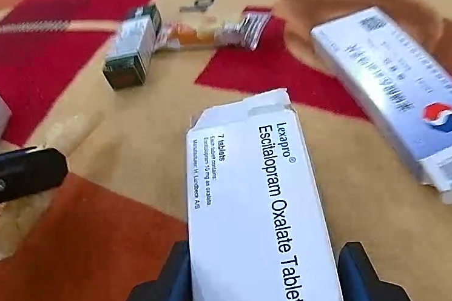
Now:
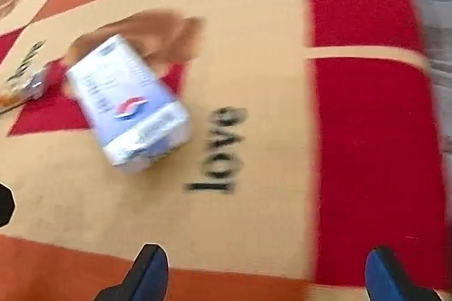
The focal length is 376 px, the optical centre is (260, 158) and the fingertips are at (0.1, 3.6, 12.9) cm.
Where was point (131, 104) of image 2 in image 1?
[441, 112]
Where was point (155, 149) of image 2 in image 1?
out of view
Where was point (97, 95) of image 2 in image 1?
[381, 80]
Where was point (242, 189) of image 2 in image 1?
out of view
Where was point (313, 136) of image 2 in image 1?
out of view
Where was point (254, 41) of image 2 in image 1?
out of view
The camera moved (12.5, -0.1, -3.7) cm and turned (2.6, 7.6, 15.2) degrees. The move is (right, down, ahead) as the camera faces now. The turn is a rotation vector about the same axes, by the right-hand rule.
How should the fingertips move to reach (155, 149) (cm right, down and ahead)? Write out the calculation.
Same point in image 1: out of view, so can't triangulate
Estimated depth: about 18.4 cm
Right of the camera: about -5.3 cm
Down from the camera: about -0.5 cm
Offset = (right, down, depth) - fingertips = (-5.3, -0.5, 18.4) - (0.1, 3.6, 12.9) = (-5.4, -4.1, 5.5) cm
If I closed now, would that point be between the fingertips? no
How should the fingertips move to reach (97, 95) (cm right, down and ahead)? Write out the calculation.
Same point in image 1: (381, 80)
Lens distortion: too large to triangulate
Estimated depth: about 21.4 cm
Right of the camera: about -10.0 cm
Down from the camera: about -3.9 cm
Offset = (right, down, depth) - fingertips = (-10.0, -3.9, 21.4) - (0.1, 3.6, 12.9) = (-10.1, -7.5, 8.5) cm
If I closed now, would that point be between the fingertips? no
